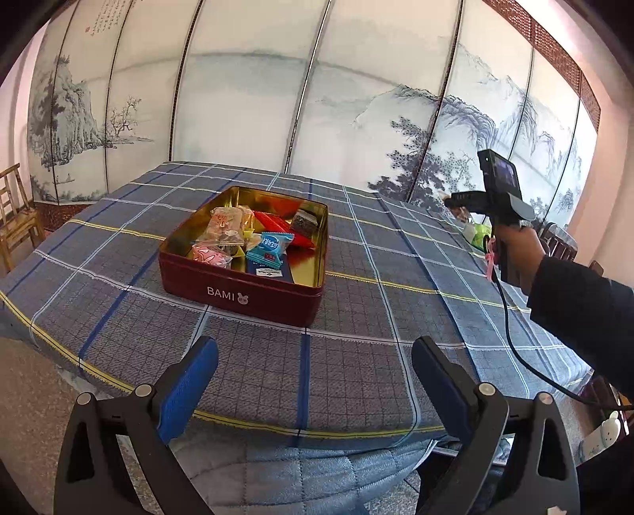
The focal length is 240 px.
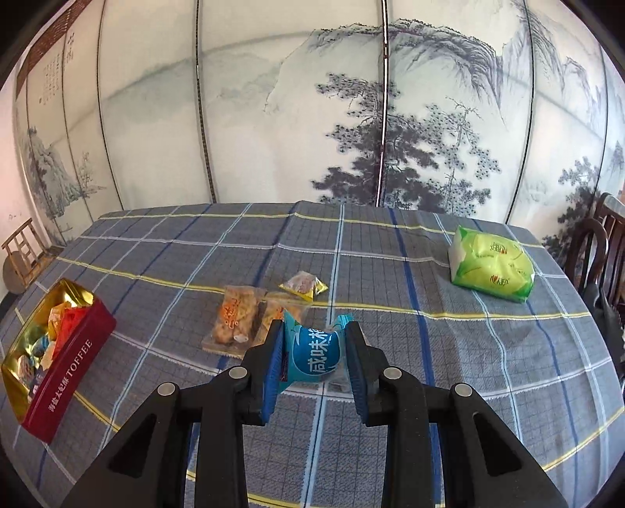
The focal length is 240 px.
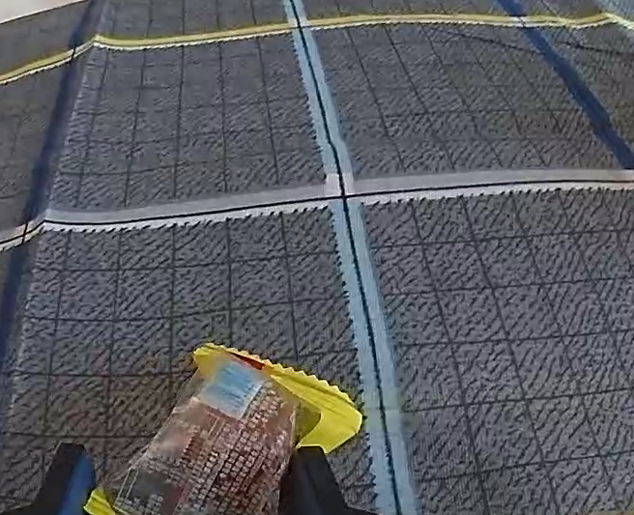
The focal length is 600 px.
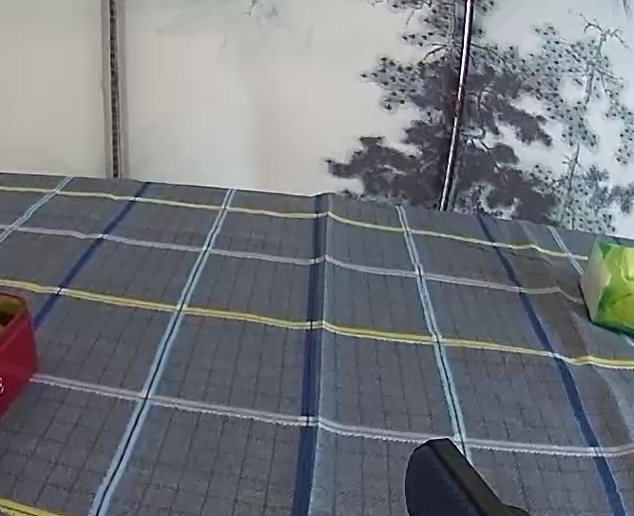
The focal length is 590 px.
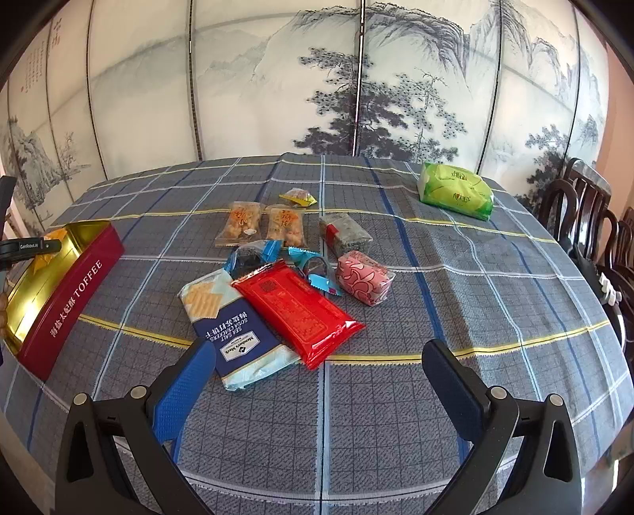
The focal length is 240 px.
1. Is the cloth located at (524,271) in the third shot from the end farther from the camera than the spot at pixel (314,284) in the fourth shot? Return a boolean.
False
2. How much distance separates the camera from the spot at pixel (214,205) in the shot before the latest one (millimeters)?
659 millimeters.
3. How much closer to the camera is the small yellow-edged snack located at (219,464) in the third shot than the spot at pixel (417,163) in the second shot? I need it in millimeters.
445 millimeters.
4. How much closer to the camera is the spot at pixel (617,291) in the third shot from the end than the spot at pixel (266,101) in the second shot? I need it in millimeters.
343 millimeters.
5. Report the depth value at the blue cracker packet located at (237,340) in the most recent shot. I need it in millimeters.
174 millimeters.
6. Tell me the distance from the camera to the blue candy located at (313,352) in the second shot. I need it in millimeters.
112 millimeters.
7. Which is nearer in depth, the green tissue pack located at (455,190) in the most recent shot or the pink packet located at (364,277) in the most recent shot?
The pink packet.
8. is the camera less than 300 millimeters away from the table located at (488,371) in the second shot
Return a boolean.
True
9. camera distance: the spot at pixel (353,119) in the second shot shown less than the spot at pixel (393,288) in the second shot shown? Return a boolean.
False
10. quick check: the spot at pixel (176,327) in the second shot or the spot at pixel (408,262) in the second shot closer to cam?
The spot at pixel (176,327) in the second shot.
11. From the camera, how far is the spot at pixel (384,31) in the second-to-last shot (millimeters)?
761 millimeters.
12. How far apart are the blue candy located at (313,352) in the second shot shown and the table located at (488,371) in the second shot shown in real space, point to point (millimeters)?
220 millimeters.
